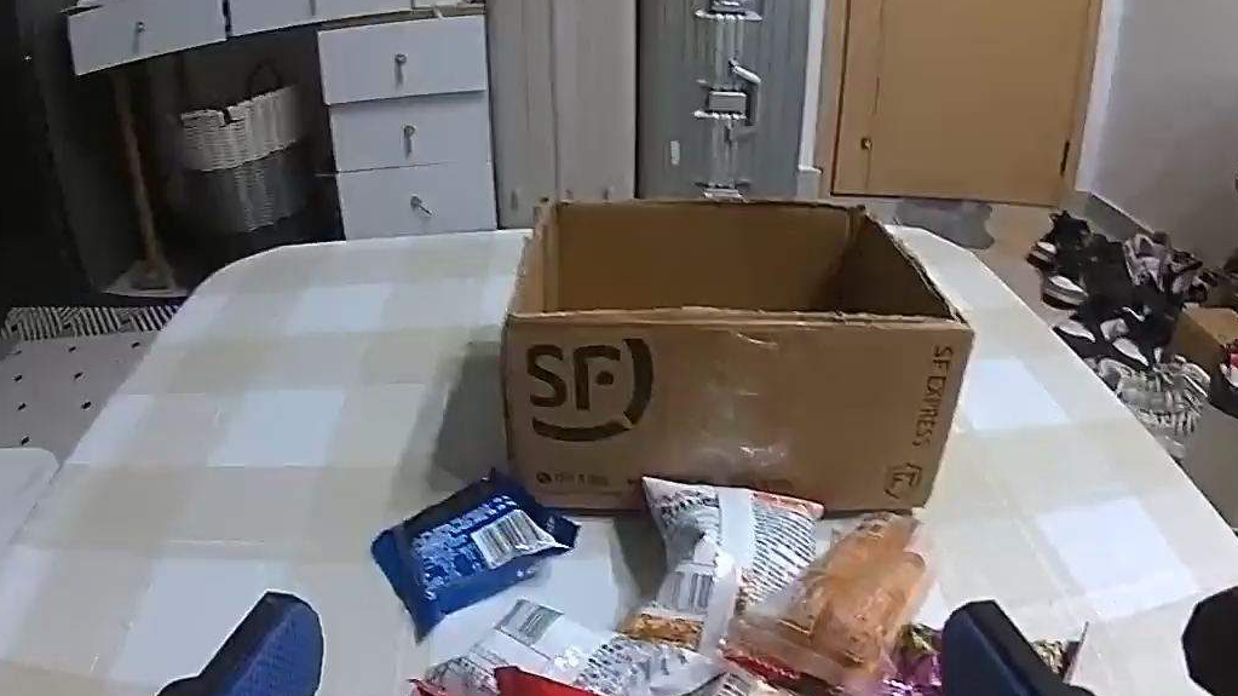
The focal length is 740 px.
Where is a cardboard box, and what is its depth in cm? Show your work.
Location: (769, 345)
Endpoints: (502, 355), (969, 355)
Span in pixels = 969 - 502 = 467 px
Actual span ≈ 19.7 cm
Depth = focal length * actual span / span in pixels = 740 * 19.7 / 467 = 31.2 cm
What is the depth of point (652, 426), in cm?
31.6
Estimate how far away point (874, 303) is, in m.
0.40
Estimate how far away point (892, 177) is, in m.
2.24
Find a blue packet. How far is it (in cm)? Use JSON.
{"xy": [479, 542], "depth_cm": 30.1}
